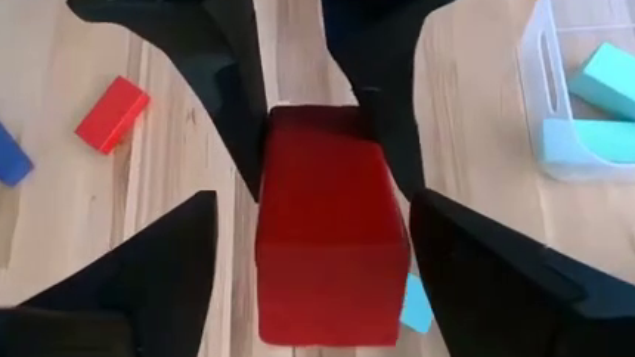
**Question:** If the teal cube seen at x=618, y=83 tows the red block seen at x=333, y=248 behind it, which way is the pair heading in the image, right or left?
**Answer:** right

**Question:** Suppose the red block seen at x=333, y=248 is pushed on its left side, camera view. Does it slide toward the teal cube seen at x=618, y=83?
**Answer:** yes

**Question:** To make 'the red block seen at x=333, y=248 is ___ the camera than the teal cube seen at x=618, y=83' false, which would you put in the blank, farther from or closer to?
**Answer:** farther from

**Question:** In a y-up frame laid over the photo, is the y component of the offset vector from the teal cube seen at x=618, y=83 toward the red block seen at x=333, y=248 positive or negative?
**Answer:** negative

